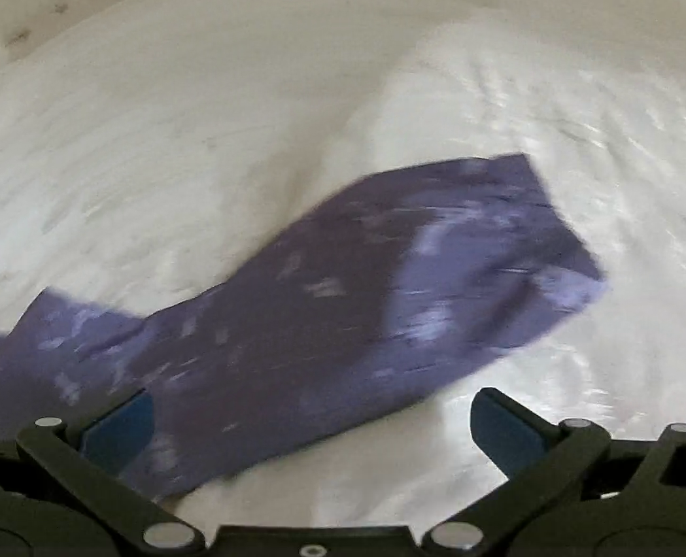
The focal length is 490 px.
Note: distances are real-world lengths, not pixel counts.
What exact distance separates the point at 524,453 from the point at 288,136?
34.1cm

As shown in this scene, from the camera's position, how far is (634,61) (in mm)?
332

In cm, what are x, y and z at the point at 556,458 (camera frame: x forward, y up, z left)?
(7.6, -3.1, -3.8)

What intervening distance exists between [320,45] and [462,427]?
0.429m

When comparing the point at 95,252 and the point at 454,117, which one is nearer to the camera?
the point at 454,117

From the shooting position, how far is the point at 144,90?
1.824 feet

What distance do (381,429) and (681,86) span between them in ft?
1.176

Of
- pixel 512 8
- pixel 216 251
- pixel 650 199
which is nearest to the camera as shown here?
pixel 650 199

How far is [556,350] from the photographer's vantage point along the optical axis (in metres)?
0.207

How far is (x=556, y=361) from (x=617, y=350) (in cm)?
3.1

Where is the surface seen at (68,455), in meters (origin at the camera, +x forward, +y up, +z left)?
(0.072, -0.031, 0.048)

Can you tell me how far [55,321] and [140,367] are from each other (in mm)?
91

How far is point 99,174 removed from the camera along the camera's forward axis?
0.467m

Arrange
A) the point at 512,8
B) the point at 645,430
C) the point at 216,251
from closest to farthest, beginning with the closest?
the point at 645,430 → the point at 216,251 → the point at 512,8

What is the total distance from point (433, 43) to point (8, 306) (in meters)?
0.427

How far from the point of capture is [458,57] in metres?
0.310

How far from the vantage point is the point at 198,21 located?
25.02 inches

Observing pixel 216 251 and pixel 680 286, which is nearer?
pixel 680 286

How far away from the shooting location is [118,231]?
38.6 cm

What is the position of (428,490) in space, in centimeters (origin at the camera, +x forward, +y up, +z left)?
(18.1, -8.5, -3.5)

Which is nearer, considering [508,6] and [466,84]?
[466,84]

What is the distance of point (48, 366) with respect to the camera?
0.286 meters

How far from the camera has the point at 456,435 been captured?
0.634 feet
